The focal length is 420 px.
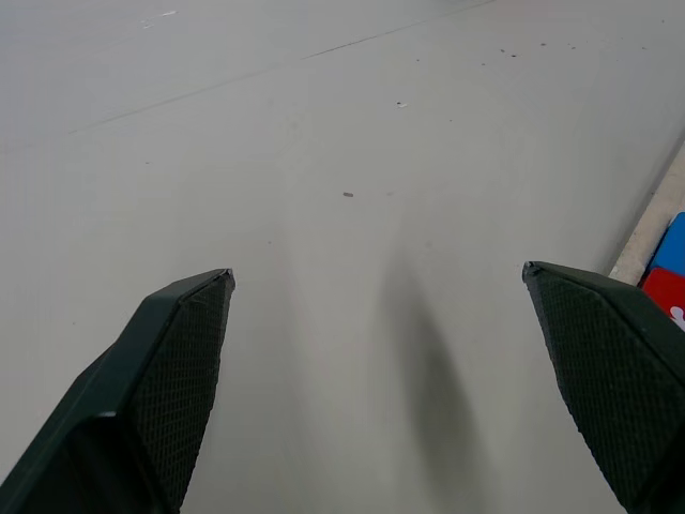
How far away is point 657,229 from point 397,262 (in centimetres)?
10.1

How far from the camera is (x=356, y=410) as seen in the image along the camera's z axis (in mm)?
128

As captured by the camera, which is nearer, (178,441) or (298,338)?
(178,441)

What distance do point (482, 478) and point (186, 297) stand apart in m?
0.092

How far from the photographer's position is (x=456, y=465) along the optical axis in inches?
4.56

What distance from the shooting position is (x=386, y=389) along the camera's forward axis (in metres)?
0.132

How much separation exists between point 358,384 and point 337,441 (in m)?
0.019

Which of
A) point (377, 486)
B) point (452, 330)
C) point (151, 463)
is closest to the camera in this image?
point (151, 463)

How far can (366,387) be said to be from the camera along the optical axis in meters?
0.133

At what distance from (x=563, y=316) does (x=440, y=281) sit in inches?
2.83

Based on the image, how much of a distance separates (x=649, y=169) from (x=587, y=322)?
14.8 cm

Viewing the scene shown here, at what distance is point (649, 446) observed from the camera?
0.061 meters

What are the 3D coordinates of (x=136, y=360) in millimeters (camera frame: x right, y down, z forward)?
(-30, 15, 61)

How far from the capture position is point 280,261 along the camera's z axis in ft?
0.557

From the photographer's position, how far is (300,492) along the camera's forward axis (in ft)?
0.367

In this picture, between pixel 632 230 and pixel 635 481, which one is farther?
pixel 632 230

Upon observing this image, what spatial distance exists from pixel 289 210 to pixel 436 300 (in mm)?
78

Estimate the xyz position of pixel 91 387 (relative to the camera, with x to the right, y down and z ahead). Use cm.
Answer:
(-3.5, 1.8, 5.8)

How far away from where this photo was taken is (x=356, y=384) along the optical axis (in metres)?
0.134

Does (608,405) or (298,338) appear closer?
(608,405)

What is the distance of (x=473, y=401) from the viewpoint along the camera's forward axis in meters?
0.127

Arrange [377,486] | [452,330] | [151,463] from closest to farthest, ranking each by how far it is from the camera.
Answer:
1. [151,463]
2. [377,486]
3. [452,330]

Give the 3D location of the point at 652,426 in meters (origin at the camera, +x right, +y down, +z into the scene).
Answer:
(0.045, 0.025, 0.060)
